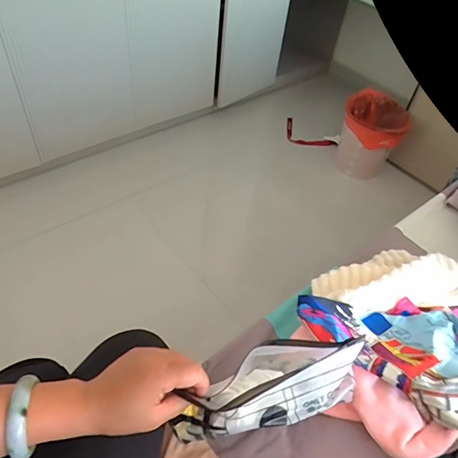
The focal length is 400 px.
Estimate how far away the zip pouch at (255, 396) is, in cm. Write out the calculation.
Edges: (172, 392), (355, 359)
Real span ≈ 21.3 cm
Apparent span = √((355 − 172)² + (392 − 359)²) = 186 px
Distance = focal length × real span ÷ apparent span = 400 × 21.3 ÷ 186 = 45.8 cm
